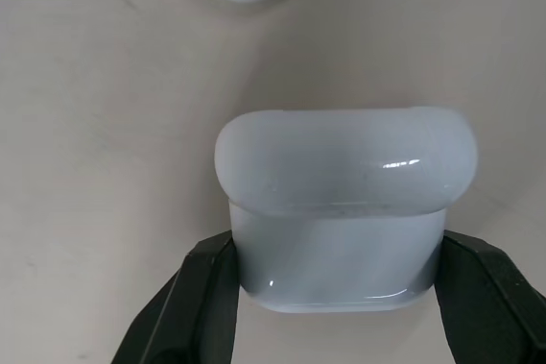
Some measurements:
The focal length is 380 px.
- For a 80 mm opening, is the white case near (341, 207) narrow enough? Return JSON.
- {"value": true}
